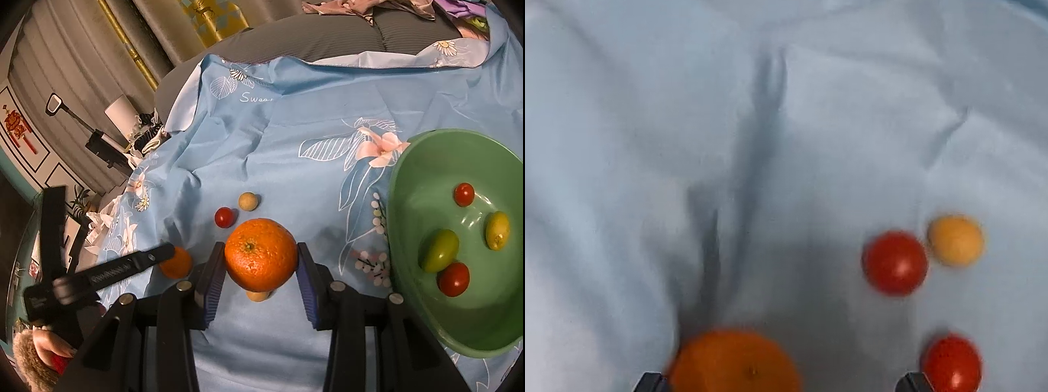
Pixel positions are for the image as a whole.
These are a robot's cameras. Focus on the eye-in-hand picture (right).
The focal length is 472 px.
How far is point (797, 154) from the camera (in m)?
0.223
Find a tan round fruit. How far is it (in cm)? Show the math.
Pixel: (954, 240)
Opposite edges: (956, 214), (956, 267)
Apparent size = 267 - 214 = 53 px
Physical size ≈ 2.5 cm
Depth = focal length × physical size / apparent size = 472 × 2.5 / 53 = 22.3 cm
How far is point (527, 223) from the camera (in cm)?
17.4
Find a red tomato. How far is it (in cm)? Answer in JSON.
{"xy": [950, 366], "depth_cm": 18.0}
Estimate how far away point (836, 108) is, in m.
0.229
